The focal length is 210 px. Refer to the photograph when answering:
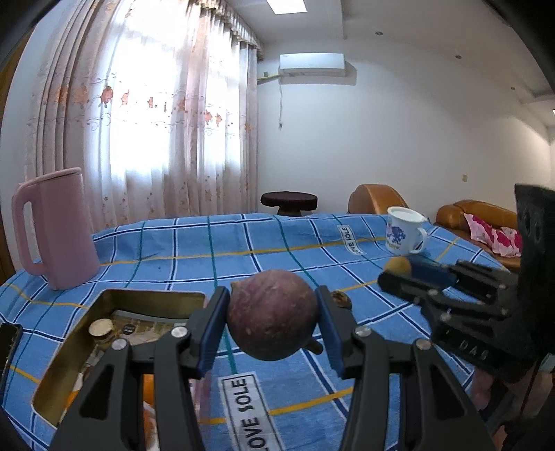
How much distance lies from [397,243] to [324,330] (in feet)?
1.444

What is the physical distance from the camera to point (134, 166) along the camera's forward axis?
1008mm

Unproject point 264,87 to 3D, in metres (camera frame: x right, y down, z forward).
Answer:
(-0.096, -1.963, 2.276)

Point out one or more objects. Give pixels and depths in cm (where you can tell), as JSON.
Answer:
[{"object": "small brown fruit", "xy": [341, 299]}, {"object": "stool", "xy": [289, 201], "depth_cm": 210.8}, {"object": "dark phone", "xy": [8, 347]}, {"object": "white mug", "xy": [404, 234], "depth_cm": 41.8}, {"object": "open pink tin box", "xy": [69, 349]}, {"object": "pink jug", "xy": [55, 236]}]

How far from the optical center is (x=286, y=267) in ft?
1.261

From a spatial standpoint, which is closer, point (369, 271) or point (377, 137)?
point (369, 271)

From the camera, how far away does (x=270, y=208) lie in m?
2.579

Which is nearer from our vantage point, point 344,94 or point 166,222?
point 166,222

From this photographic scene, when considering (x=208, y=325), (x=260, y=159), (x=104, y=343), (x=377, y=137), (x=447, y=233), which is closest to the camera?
(x=208, y=325)

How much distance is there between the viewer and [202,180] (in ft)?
5.304

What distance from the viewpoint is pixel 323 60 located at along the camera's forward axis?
1825mm

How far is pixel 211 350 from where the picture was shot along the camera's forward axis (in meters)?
0.077

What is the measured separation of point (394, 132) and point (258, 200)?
1.970 meters

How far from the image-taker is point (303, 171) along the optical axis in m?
2.531

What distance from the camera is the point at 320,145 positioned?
2.375 metres

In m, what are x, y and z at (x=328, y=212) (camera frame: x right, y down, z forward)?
(0.716, -0.310, 2.596)

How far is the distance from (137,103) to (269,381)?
1393 mm

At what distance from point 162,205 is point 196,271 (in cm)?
111.7
